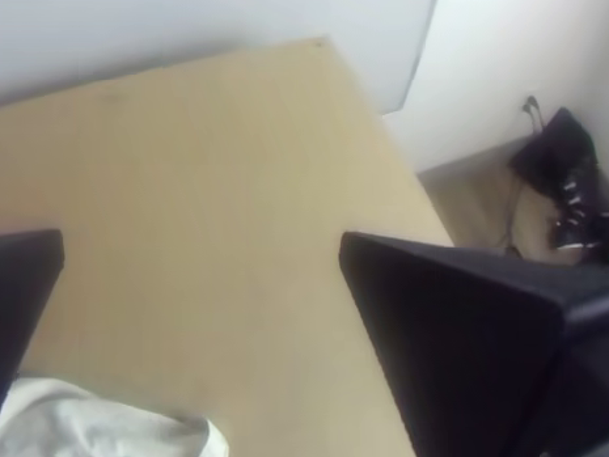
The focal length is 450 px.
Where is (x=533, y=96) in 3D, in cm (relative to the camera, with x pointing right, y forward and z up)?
(76.7, 129.1, 37.5)

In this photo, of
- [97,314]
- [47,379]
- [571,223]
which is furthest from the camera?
[571,223]

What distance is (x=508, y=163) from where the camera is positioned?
1613 millimetres

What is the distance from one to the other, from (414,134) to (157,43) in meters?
0.767

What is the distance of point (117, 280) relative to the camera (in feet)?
1.341

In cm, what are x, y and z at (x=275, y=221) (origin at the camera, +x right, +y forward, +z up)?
(-2.9, 45.8, 0.7)

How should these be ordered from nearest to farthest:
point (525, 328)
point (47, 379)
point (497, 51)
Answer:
1. point (525, 328)
2. point (47, 379)
3. point (497, 51)

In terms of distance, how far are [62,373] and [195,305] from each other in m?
0.143

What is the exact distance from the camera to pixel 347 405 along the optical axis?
15.07 inches

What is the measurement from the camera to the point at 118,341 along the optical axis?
0.383m

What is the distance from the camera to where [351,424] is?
1.232 feet

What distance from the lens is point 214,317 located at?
40.7 centimetres

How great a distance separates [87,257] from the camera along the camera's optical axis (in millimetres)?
415

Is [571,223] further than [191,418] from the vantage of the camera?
Yes

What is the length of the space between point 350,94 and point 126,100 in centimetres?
28.4

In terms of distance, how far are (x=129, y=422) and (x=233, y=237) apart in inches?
8.12

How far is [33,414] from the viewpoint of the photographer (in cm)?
32.1

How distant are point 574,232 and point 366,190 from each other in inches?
51.37

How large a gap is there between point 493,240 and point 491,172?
0.909ft

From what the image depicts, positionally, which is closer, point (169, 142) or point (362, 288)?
point (362, 288)

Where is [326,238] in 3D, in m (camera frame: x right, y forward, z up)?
(0.023, 0.456, -0.011)

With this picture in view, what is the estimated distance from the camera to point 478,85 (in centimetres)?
110.4
